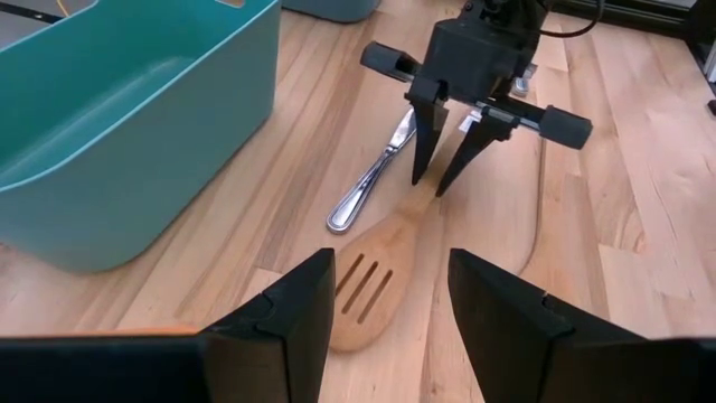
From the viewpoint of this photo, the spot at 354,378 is 23.0 cm away.
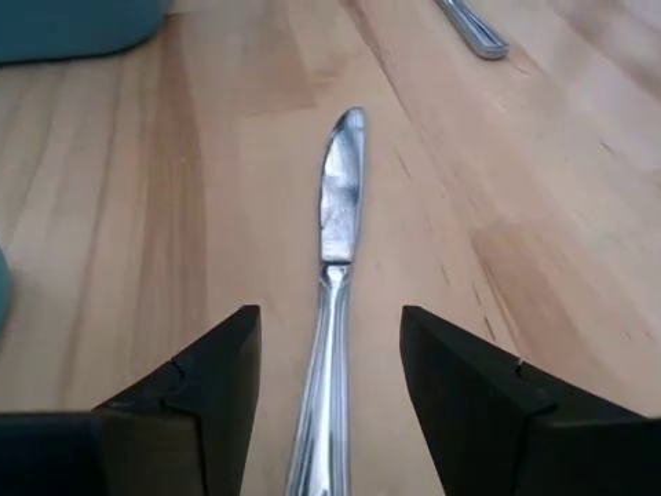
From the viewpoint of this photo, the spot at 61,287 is 16.9 cm away.
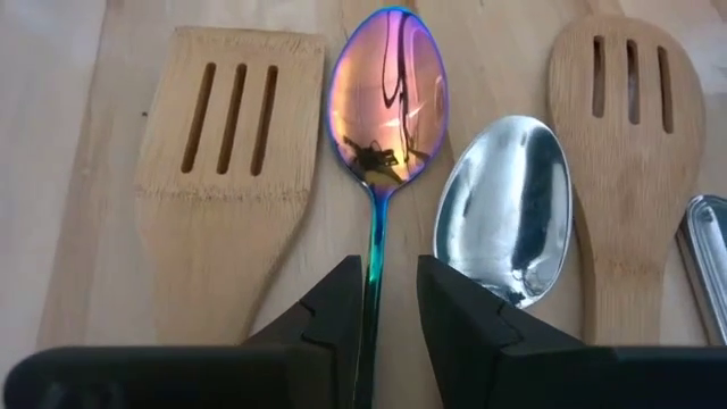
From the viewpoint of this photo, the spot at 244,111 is 12.9 cm away.
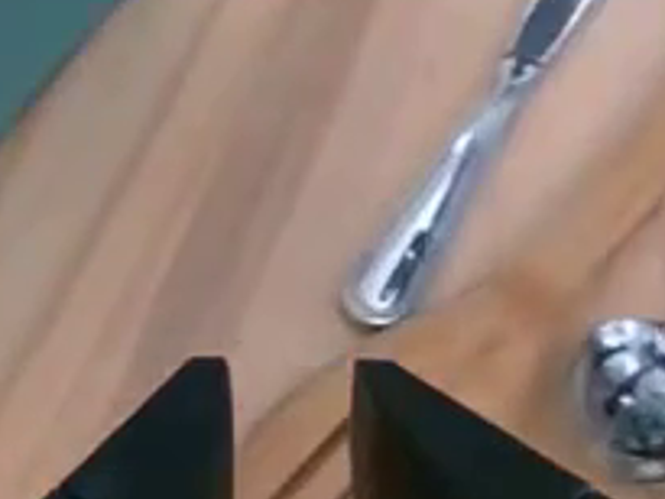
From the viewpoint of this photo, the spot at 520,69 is 34.4 cm away.
